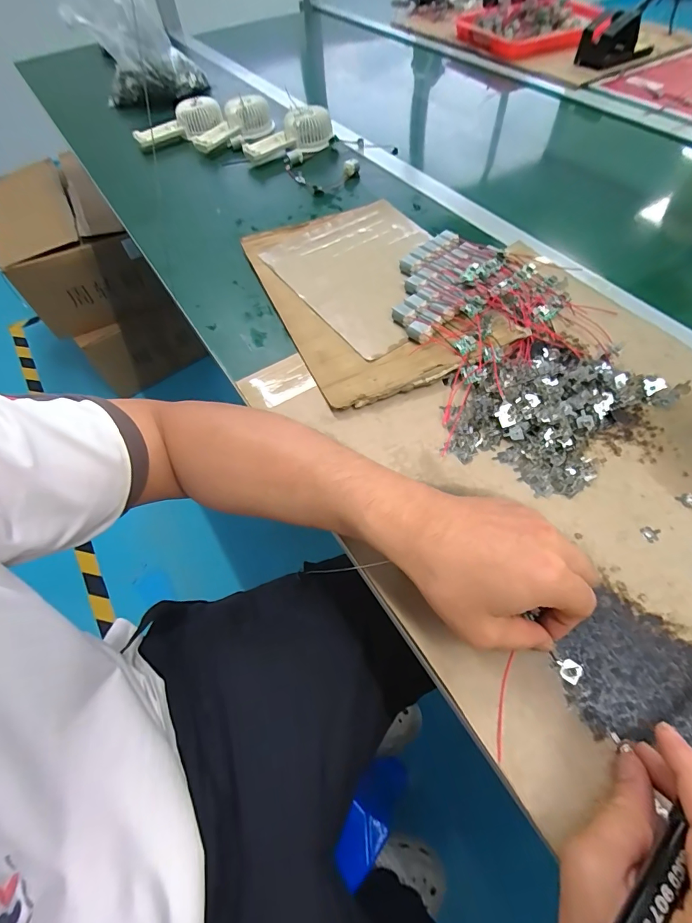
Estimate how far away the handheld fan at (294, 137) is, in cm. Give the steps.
Opposite edges: (247, 160), (329, 115)
True span ≈ 15.5 cm
Apparent span = √((329 − 247)² + (160 − 115)²) = 94 px
Focal length ≈ 400 px
Depth = focal length × true span / apparent span = 400 × 15.5 / 94 = 66.0 cm
